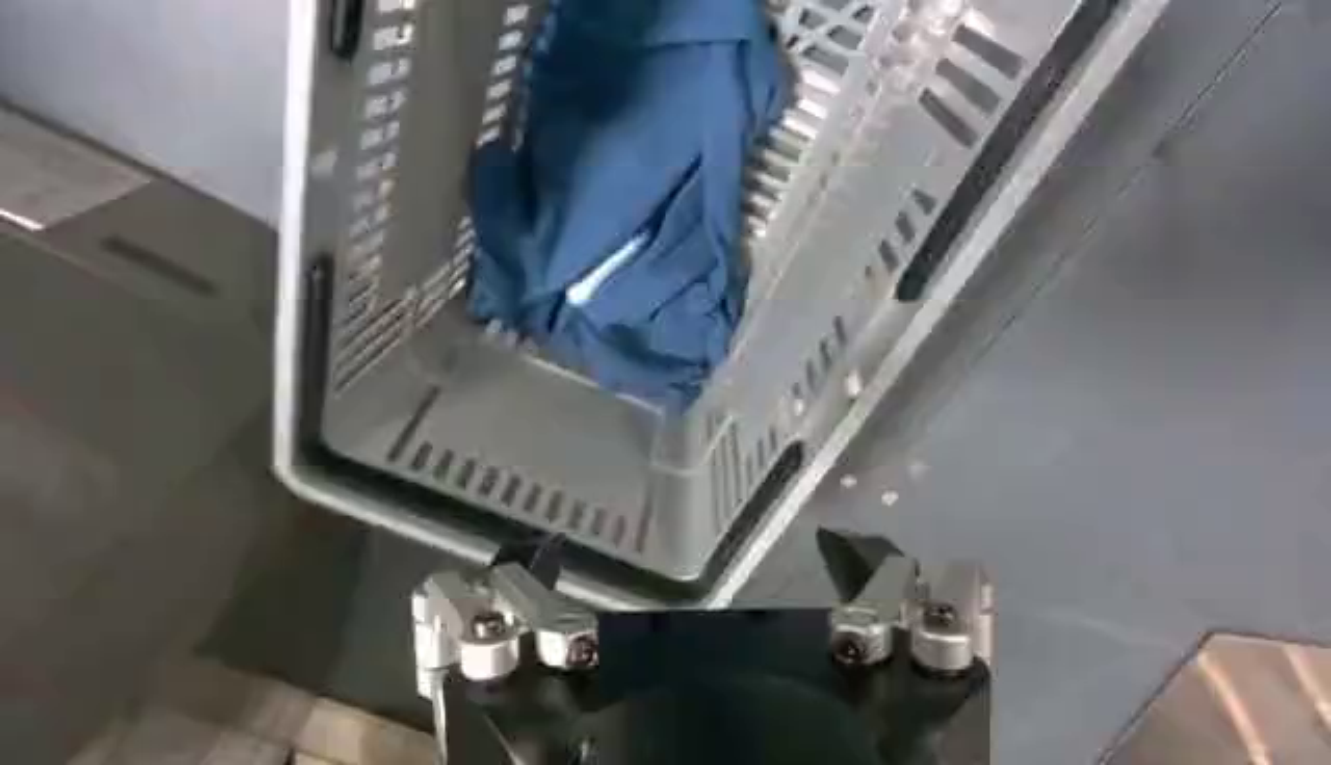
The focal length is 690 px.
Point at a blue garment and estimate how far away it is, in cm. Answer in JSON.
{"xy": [658, 80], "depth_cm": 42.7}
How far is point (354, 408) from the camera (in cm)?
42.2
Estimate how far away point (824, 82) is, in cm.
43.6
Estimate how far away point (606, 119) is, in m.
0.44
